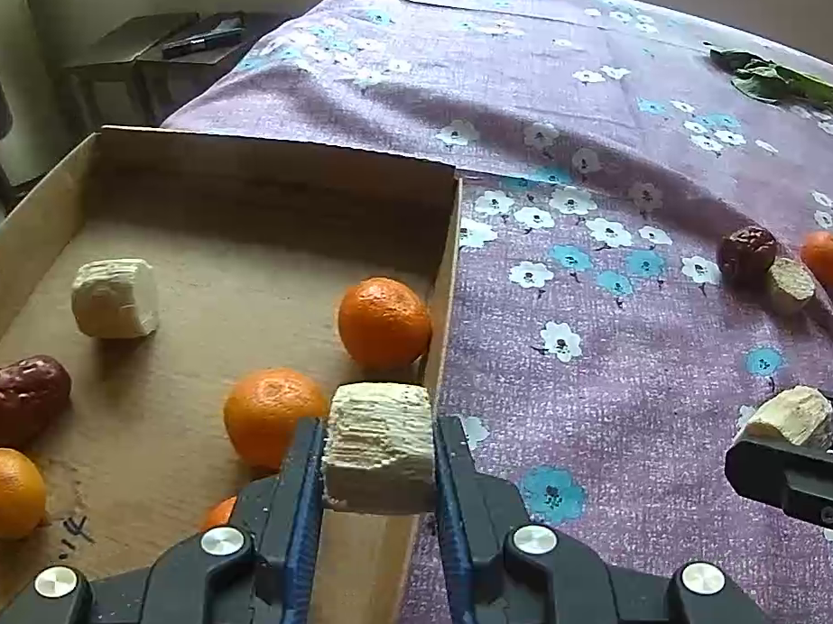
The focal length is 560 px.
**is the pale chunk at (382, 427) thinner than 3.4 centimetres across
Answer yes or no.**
yes

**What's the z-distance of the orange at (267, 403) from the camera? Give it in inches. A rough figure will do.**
approximately 7 inches

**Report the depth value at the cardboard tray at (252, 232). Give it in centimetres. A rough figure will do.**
approximately 27 centimetres

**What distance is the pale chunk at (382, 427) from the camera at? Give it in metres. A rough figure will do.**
approximately 0.10 metres

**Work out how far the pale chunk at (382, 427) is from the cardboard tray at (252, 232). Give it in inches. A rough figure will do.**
approximately 7 inches

